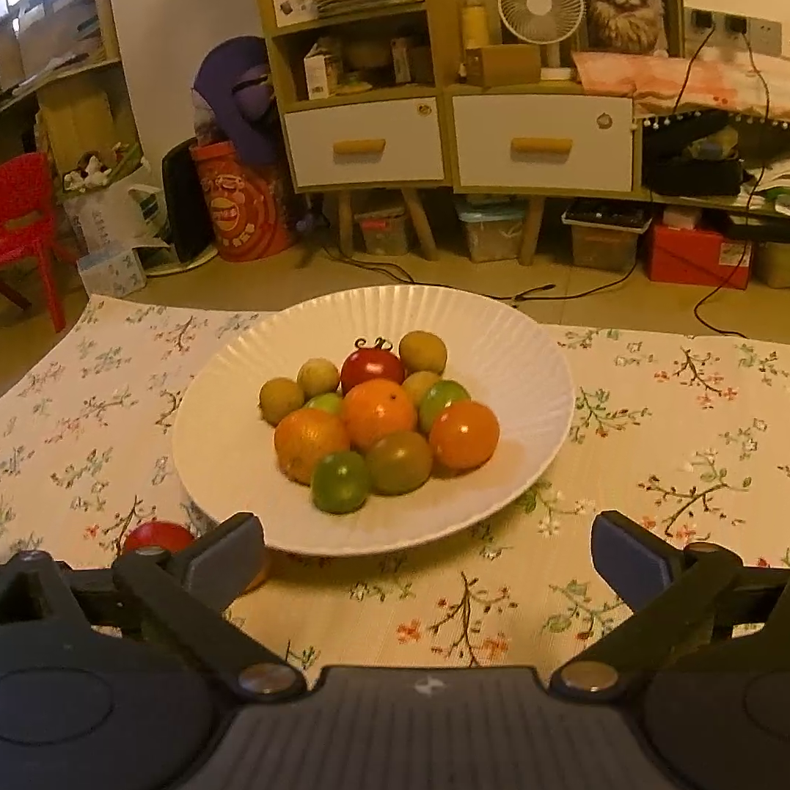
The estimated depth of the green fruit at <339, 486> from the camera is 9 inches.
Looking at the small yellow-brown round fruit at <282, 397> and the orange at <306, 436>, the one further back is the small yellow-brown round fruit.
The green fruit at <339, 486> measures 1 inch across.
